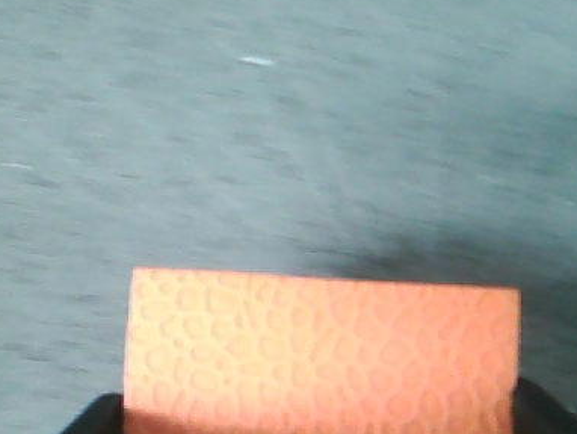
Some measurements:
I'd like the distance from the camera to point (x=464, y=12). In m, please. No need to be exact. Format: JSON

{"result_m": 0.24}

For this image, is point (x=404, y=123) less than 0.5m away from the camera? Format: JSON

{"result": true}

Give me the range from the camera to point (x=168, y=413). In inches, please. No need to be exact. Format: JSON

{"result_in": 4}

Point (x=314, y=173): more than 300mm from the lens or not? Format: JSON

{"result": false}

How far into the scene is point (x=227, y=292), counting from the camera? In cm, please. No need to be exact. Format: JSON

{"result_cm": 12}

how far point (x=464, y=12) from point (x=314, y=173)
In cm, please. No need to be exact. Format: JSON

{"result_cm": 7}

